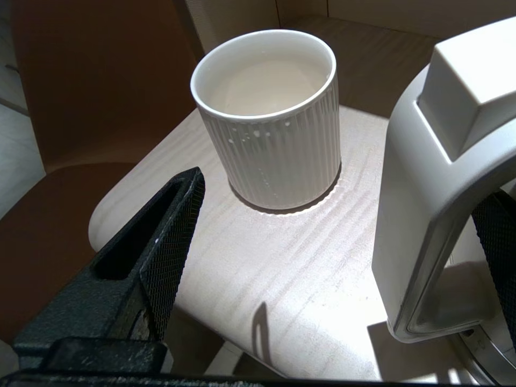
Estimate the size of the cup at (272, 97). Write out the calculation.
Actual size ≈ 13.6 cm
Edge pixels: (246, 34), (315, 198)
Size in the image = sqrt((315 - 246)^2 + (198 - 34)^2) = 178 px
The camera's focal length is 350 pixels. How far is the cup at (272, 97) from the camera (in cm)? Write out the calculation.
Depth = focal length * actual size / size in the image = 350 * 13.6 / 178 = 26.7 cm
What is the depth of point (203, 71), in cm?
24.4
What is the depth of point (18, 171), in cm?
146.8
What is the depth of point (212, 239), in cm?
28.3
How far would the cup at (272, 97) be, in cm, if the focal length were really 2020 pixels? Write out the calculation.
Depth = focal length * actual size / size in the image = 2020 * 13.6 / 178 = 154.3 cm
